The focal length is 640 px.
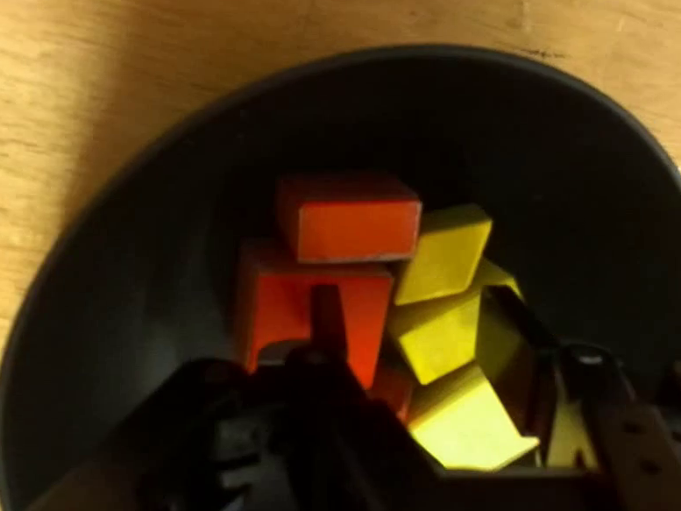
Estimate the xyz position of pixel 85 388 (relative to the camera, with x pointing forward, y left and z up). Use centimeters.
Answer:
(15.6, 6.3, -3.3)

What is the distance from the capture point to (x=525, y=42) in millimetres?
195

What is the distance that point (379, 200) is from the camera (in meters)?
0.16

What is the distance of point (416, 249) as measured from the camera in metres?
0.17

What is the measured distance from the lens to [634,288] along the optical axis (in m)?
0.17

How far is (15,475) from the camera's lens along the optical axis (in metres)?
0.13

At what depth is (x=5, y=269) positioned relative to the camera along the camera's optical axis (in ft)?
0.57

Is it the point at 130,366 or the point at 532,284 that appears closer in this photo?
the point at 130,366

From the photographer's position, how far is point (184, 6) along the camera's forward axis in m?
0.16

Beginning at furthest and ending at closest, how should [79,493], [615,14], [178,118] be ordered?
[615,14]
[178,118]
[79,493]

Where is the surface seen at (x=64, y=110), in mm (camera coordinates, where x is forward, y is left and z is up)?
(165, 72, 38)

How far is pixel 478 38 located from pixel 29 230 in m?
0.14

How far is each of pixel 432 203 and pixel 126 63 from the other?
0.09 metres

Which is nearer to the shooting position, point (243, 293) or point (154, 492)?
point (154, 492)

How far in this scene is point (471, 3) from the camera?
185 mm

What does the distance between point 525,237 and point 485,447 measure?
6.3 cm

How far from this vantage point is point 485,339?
16.9 cm

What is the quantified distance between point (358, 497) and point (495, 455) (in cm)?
12.4

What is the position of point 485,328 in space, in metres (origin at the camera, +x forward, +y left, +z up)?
(0.169, -0.038, -0.019)

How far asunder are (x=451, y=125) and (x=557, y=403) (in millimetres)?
75

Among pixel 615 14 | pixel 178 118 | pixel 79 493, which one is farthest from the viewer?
pixel 615 14

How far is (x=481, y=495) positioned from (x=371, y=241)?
8.1 cm

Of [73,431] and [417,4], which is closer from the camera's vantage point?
[73,431]
